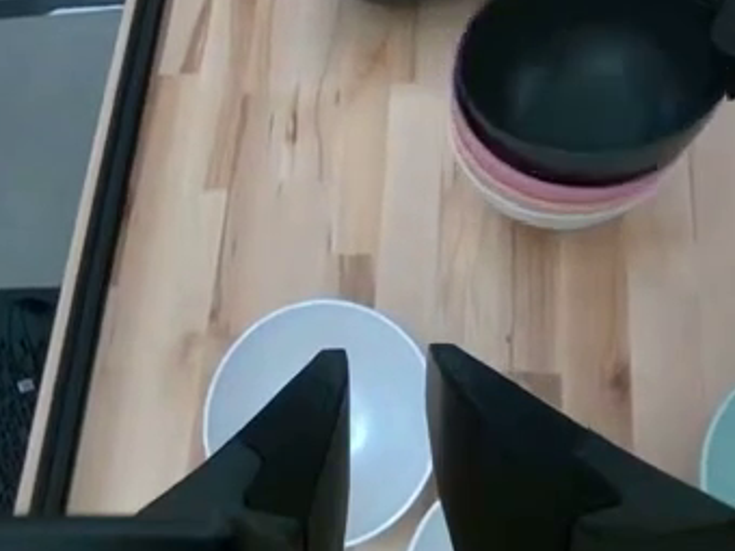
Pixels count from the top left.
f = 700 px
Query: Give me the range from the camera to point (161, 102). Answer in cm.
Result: 62.1
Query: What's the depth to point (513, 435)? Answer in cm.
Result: 7.6
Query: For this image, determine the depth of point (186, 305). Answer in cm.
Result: 55.5
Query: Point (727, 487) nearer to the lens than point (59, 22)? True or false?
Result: true
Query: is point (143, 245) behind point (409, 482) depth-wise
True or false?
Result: true
